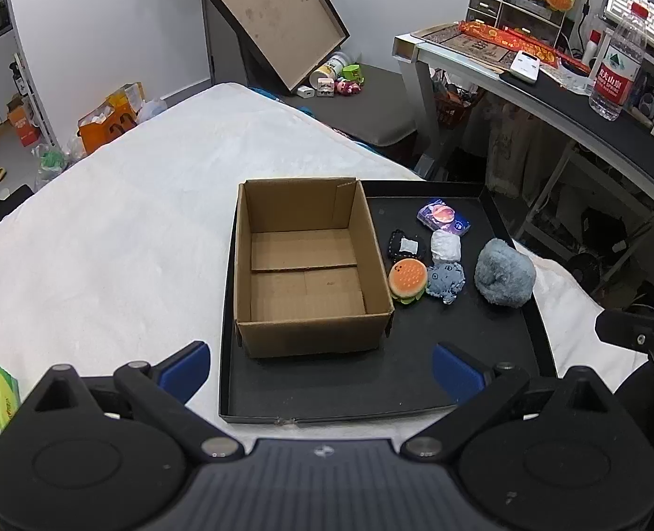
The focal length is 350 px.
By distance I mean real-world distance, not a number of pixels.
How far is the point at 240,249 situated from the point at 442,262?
0.263 meters

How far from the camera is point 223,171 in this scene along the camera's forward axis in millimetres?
575

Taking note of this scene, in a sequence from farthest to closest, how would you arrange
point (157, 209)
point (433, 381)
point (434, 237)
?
point (157, 209)
point (434, 237)
point (433, 381)

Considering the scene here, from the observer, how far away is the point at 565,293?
0.437 metres

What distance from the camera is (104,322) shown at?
1.293ft

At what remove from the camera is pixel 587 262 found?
0.669 m

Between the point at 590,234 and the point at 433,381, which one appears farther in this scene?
the point at 590,234

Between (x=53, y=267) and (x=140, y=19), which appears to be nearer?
(x=53, y=267)

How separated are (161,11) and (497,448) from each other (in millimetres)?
1799

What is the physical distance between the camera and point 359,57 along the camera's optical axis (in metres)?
0.998

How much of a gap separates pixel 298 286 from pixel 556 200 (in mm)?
773

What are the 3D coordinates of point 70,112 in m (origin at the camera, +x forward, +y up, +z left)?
(1.114, 0.669, 1.125)

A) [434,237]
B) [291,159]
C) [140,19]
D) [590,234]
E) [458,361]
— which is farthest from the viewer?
[140,19]

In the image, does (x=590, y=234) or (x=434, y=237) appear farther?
(x=590, y=234)

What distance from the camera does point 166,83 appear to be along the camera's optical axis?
1.412 metres

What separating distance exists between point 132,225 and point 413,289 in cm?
43.7

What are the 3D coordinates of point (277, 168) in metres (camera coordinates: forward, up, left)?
(0.581, 0.167, 0.085)

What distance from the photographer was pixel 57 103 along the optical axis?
41.10 inches

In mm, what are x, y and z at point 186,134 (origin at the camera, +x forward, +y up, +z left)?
(648, 273, 291)

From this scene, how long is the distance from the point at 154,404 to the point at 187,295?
0.384m

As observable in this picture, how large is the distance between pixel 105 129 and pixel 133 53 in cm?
43.7

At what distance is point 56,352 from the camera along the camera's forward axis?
0.358 m

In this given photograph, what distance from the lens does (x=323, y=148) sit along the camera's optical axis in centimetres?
61.6
